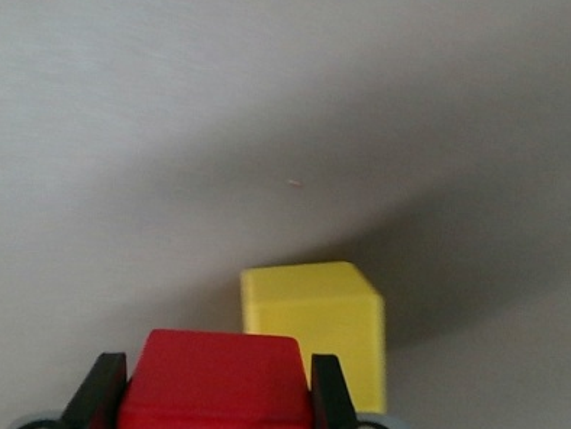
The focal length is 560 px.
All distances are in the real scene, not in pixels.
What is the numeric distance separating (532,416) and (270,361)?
18.6 centimetres

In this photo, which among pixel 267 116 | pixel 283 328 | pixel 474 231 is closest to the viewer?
pixel 283 328

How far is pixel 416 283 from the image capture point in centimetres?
27.1

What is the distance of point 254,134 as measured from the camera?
0.814ft

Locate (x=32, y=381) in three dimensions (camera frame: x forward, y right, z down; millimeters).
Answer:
(258, -117, 77)

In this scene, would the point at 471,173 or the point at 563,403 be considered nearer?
the point at 471,173

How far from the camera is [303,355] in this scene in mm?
220

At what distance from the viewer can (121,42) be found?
0.234 meters

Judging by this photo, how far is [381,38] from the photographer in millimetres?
246

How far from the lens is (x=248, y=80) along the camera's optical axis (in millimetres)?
243

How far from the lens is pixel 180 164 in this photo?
0.247 meters

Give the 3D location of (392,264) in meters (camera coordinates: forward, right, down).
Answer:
(0.267, 0.049, 0.023)

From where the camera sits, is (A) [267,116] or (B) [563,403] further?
(B) [563,403]

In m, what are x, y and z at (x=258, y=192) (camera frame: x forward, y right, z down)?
(0.253, -0.012, -0.010)

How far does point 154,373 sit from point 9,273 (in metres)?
0.130

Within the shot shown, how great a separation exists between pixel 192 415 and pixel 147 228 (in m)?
0.126

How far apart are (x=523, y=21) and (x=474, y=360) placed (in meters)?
0.161

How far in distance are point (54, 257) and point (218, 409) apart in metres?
0.141

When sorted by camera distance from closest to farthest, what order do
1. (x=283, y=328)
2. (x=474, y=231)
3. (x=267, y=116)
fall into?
(x=283, y=328) < (x=267, y=116) < (x=474, y=231)

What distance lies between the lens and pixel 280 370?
0.534ft

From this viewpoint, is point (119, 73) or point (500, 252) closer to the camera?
point (119, 73)

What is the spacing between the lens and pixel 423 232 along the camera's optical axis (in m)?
0.266

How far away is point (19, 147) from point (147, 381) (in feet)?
0.458
